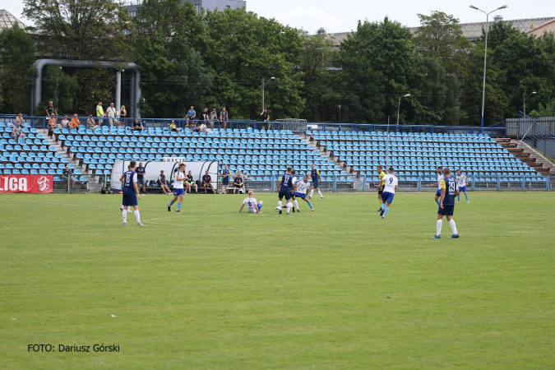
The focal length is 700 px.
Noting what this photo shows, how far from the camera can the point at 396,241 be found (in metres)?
17.6

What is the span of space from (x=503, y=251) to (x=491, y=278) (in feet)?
12.7

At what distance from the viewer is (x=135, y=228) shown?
2014 centimetres

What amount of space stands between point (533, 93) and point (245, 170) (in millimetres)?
38671

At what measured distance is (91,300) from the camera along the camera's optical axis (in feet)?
32.8

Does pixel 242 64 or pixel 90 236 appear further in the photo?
pixel 242 64

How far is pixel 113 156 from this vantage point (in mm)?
44938

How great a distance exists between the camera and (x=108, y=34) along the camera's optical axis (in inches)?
2402

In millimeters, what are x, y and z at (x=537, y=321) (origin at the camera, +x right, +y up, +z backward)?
(3355, -1768, -9094)

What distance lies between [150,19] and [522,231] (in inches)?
2152

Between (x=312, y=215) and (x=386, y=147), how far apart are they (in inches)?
1111

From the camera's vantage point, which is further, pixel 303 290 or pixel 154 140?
pixel 154 140

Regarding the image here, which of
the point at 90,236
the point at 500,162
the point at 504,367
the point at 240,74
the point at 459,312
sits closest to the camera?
the point at 504,367

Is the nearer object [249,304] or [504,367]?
[504,367]

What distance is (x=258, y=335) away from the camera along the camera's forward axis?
326 inches

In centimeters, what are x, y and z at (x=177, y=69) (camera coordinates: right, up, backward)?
(-936, 1078, -6569)

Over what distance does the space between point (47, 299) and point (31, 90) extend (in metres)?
51.4

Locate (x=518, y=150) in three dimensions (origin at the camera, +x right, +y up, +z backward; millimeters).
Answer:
(21628, 3063, -63219)

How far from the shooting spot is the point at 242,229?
2005 centimetres

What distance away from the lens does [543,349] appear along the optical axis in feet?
25.9

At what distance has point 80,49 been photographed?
6044cm

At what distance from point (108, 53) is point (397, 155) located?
26207 millimetres

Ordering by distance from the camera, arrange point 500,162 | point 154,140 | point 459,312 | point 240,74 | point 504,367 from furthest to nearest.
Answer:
point 240,74 → point 500,162 → point 154,140 → point 459,312 → point 504,367
